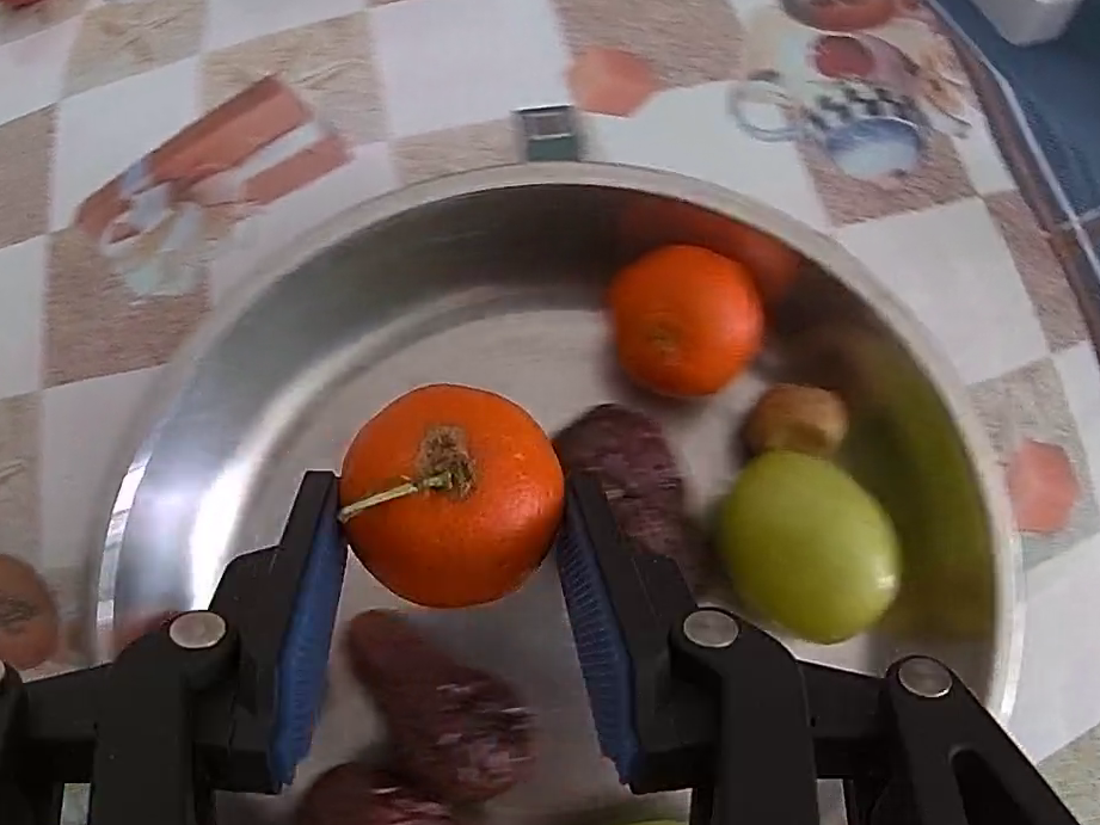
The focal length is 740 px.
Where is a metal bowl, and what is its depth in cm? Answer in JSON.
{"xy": [257, 345], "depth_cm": 19.7}
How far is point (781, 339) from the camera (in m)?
0.19
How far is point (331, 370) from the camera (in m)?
0.21
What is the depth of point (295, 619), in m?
0.08
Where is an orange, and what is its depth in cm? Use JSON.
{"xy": [454, 515], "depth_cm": 10.3}
